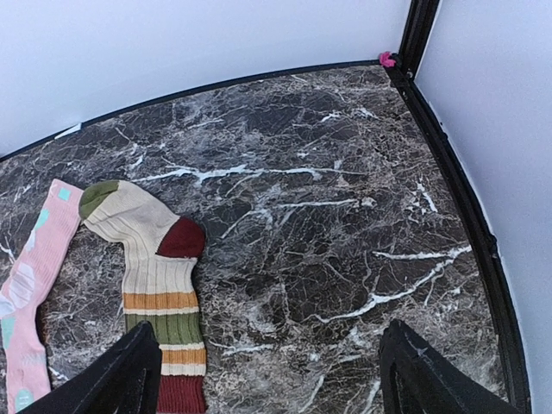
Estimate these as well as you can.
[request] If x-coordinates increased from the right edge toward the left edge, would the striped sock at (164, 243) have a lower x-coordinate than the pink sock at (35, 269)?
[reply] yes
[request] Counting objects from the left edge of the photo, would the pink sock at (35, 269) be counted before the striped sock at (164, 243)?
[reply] yes
